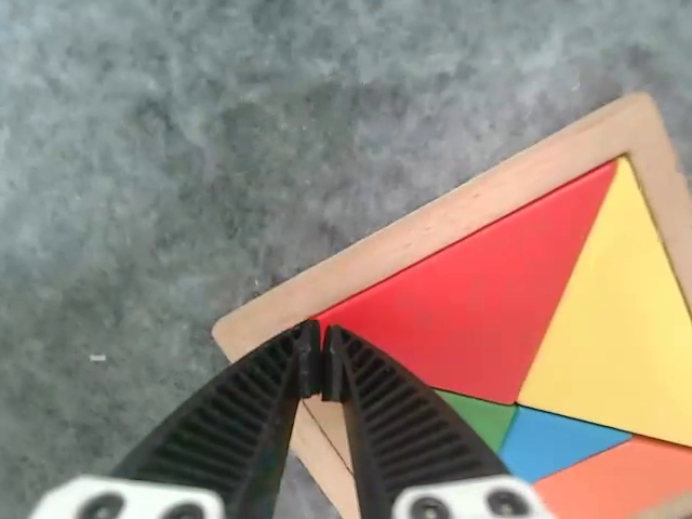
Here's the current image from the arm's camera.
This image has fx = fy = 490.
How far into the scene is the red triangle at (476, 315), counting from the camera? Use millimeters. Leave out the unit.
Answer:
136
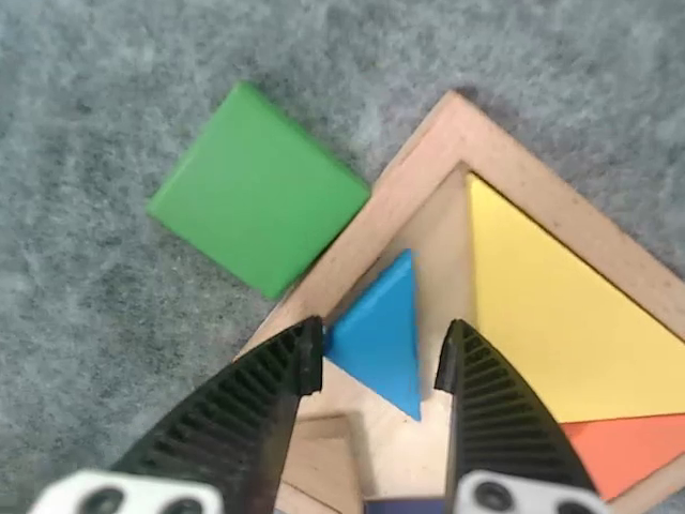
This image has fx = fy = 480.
How far into the scene is the tray at (391, 220), counting from the camera? Use millimeters. Leave out the unit.
Answer:
113
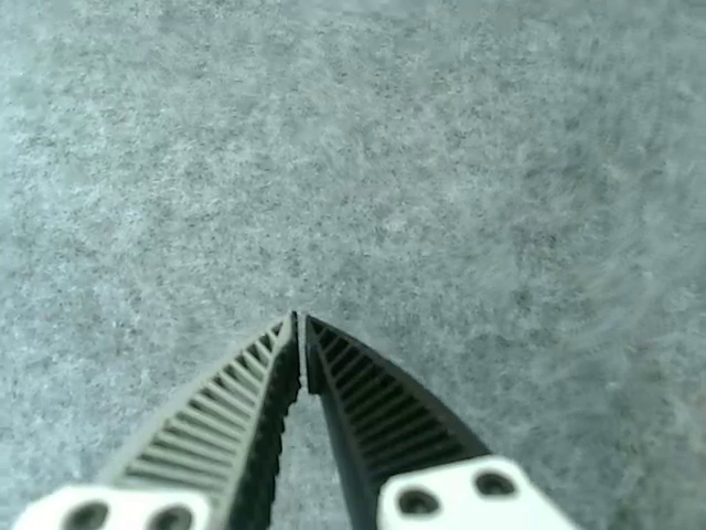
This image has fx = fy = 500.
How far into the scene is pixel (611, 433), counting from the camera? Use millimeters. Leave out the unit.
Answer:
149
